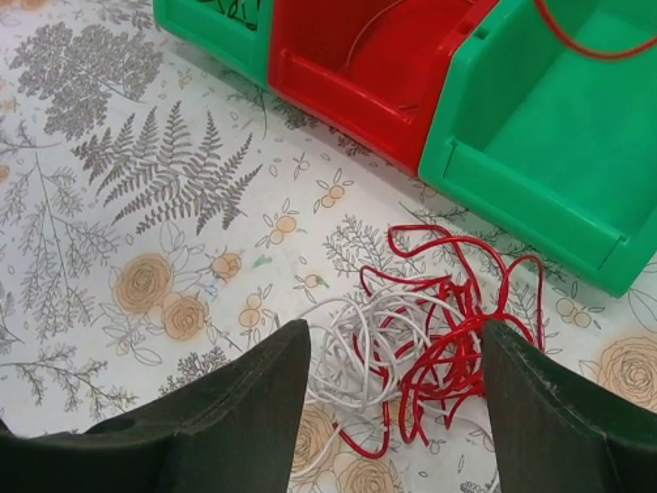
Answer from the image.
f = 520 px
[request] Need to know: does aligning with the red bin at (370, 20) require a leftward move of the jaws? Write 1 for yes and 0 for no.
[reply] 1
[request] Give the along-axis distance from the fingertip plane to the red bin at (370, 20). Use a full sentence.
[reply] Along the tool axis, the red bin at (370, 20) sits beyond the tool tip by 0.265 meters.
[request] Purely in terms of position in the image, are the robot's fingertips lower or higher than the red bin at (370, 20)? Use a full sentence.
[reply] The robot's fingertips are lower in the image.
